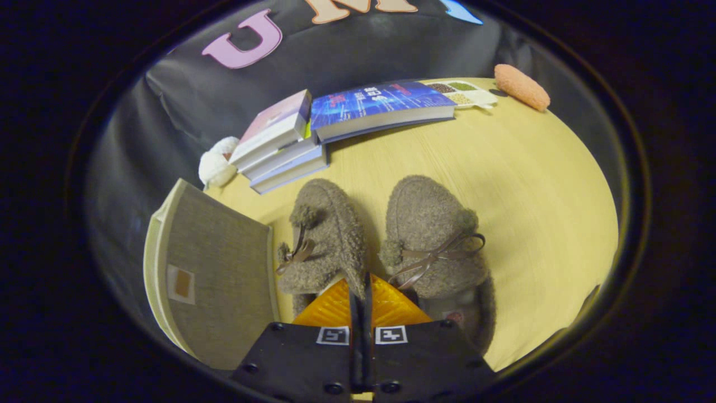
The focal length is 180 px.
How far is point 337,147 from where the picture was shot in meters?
0.315

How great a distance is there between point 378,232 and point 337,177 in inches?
4.84

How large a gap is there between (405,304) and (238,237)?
0.215 m

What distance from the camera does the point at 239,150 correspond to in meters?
0.266

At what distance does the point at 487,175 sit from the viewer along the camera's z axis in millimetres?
208

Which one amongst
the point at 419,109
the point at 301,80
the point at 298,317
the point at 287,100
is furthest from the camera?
the point at 301,80

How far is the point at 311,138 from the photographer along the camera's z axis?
26.4 centimetres

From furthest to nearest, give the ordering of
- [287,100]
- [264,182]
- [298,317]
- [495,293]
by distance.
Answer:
1. [287,100]
2. [264,182]
3. [495,293]
4. [298,317]

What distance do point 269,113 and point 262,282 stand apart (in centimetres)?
38.9

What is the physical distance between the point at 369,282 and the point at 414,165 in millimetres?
197

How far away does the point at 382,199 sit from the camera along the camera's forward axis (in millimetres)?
243

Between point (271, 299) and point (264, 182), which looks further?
point (264, 182)

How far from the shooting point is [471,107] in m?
0.271

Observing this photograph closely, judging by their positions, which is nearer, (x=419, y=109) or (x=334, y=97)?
(x=419, y=109)

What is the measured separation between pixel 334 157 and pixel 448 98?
251mm

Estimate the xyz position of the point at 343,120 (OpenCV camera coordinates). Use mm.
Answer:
(-29, -156, 252)

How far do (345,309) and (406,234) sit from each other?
8.3cm

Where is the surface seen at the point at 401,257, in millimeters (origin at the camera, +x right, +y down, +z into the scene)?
(30, 43, 135)

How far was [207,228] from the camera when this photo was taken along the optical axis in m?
0.150

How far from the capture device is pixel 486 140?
231 millimetres

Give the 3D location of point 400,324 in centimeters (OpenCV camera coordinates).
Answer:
(2.0, 6.7, 7.4)

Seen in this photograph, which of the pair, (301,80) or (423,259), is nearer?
(423,259)

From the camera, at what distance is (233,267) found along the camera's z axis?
0.169 m
